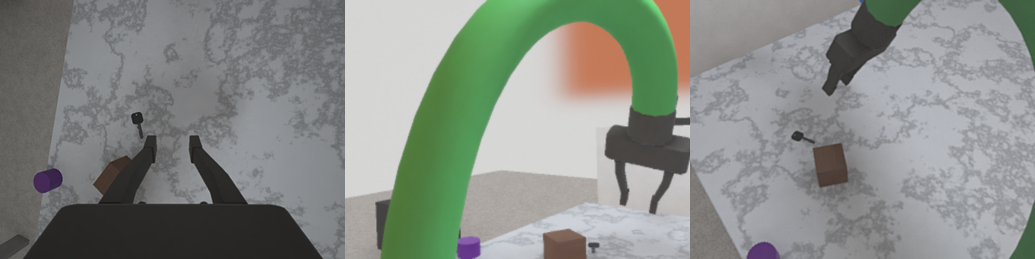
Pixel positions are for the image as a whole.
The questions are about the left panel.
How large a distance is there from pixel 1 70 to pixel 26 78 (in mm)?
289

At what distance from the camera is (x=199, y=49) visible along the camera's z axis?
0.819 feet

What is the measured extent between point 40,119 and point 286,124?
1602 mm

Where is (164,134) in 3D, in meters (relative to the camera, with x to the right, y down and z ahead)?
(-0.014, 0.009, 0.269)

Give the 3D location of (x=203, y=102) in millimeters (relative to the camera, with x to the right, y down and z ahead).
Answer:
(53, -47, 252)

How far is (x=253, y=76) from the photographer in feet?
0.769

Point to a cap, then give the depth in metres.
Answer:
[47,180], 0.296 metres

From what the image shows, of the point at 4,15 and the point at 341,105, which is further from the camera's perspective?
the point at 4,15

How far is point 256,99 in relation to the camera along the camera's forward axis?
0.235 meters

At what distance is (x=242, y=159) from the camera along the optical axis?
9.57 inches

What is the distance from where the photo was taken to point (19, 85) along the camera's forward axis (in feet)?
4.065

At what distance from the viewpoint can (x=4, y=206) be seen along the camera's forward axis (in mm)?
1337

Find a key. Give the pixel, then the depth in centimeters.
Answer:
(138, 121), 27.6 centimeters

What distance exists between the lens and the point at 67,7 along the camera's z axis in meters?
1.107

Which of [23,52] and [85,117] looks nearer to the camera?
[85,117]

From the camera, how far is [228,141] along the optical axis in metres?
0.246

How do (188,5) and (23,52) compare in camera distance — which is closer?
(188,5)

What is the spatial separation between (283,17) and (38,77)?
161.2 centimetres

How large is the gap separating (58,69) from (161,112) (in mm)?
1314
